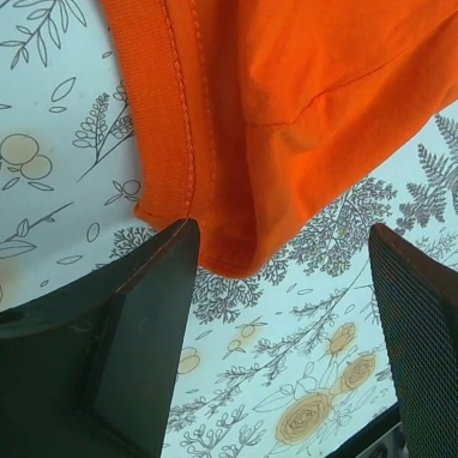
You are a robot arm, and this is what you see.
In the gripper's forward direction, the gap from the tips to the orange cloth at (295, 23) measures 5 centimeters.
